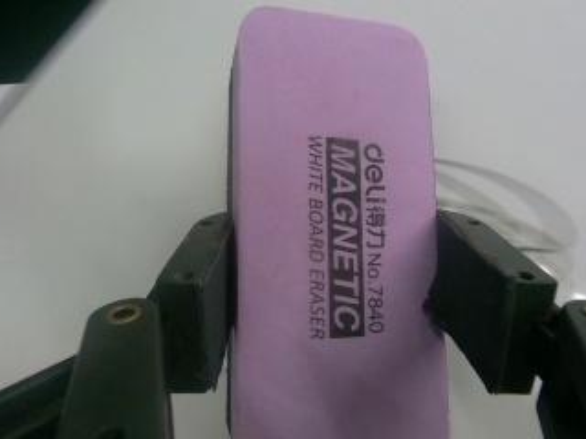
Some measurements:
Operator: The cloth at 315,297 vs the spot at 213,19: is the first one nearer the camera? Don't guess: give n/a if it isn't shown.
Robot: n/a
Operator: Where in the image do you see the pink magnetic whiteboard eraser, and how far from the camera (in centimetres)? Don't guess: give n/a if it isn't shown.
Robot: 334,211, 9 centimeters
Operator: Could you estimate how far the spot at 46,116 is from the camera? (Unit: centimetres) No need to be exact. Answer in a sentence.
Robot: The depth at the spot at 46,116 is 18 centimeters.
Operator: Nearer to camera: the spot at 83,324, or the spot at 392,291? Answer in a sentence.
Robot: Between the spot at 83,324 and the spot at 392,291, the one that comes first in depth is the spot at 392,291.
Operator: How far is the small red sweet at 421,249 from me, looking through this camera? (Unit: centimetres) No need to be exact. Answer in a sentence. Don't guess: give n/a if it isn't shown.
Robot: n/a
